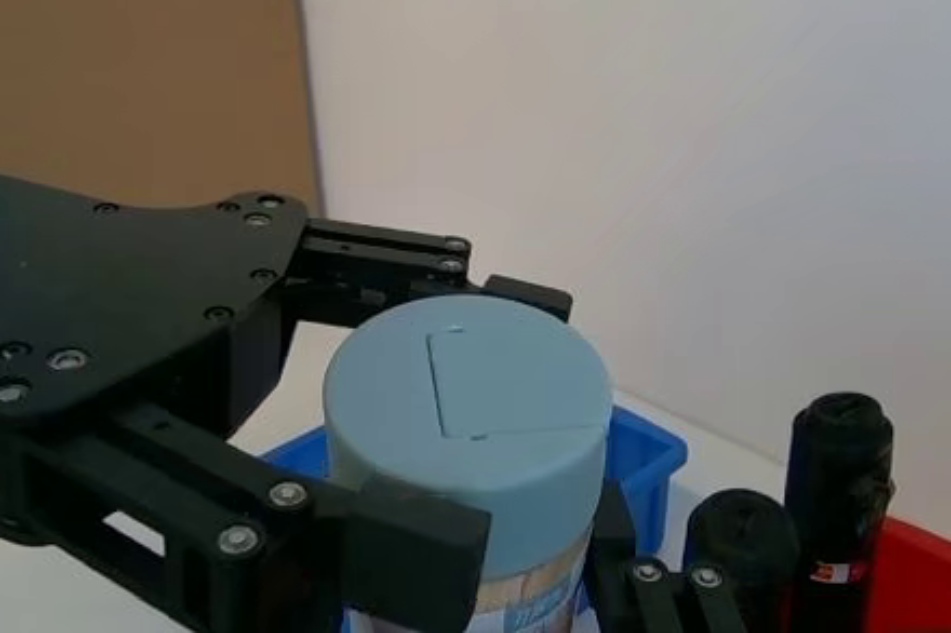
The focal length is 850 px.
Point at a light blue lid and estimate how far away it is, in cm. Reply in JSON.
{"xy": [467, 398], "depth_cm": 13.3}
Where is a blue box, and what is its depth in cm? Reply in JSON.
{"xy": [645, 452], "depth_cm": 50.5}
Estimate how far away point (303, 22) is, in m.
0.85
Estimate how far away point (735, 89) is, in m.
0.53
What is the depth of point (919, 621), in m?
0.42
